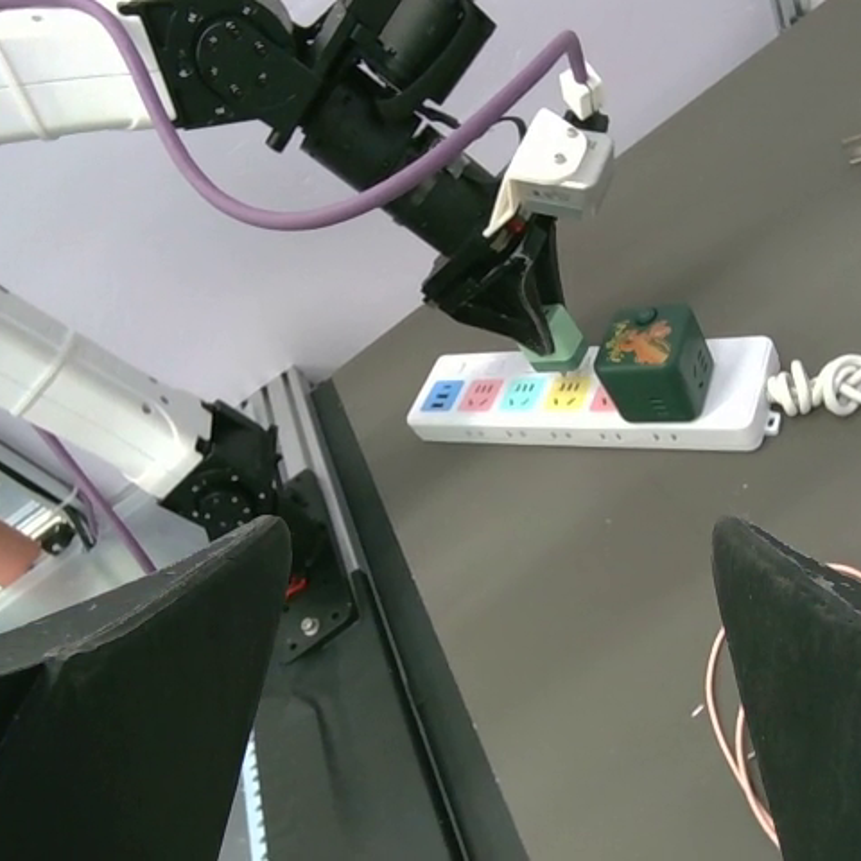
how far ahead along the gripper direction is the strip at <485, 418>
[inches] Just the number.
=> 11.5
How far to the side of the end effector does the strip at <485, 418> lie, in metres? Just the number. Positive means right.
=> -0.022
